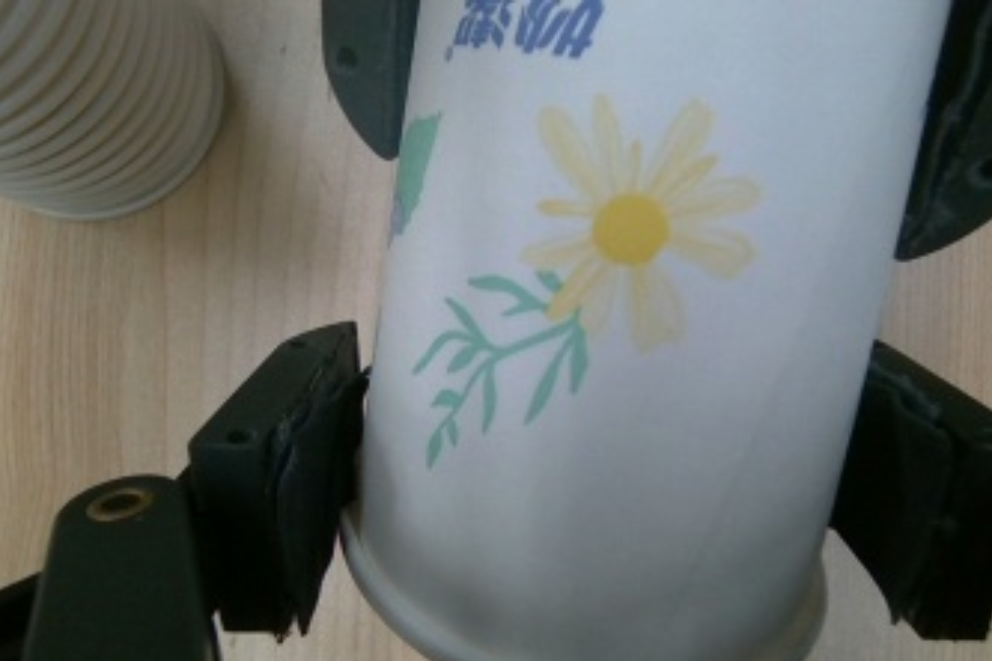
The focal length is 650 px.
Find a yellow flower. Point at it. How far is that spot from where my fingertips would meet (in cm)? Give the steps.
Where the fingertips would meet: pixel (566, 369), depth ≈ 11.2 cm
Yellow flower: pixel (647, 209), depth ≈ 5.2 cm
Ahead = object depth − fingertip depth = 5.2 − 11.2 = -6.0 cm
Right of the fingertips ≈ 0.1 cm
Down from the fingertips ≈ -1.4 cm
Distance = √(ahead² + right² + down²) = √((-6.0)² + 0.1² + (-1.4)²) = 6.2 cm
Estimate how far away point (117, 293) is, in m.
0.172
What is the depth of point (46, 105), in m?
0.124
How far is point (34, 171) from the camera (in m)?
0.140
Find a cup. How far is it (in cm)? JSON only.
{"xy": [659, 147], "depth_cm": 5.1}
